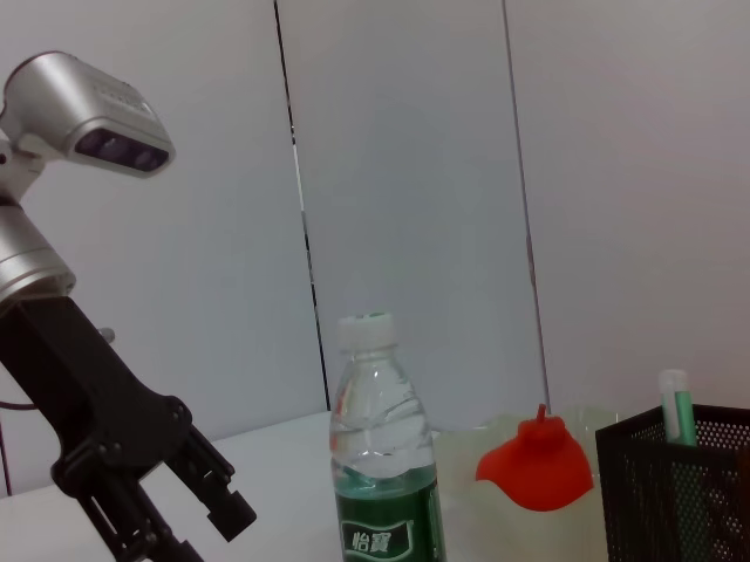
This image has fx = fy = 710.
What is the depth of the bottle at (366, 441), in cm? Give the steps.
Physical size ≈ 5.8 cm
Endpoints: (329, 446), (430, 435)
Size in pixels = √((430 − 329)² + (446 − 435)²) = 102 px
Distance = focal length × physical size / size in pixels = 710 × 5.8 / 102 = 40.4 cm
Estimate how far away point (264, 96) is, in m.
0.962
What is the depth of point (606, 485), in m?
0.364
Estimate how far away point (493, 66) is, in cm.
69.0
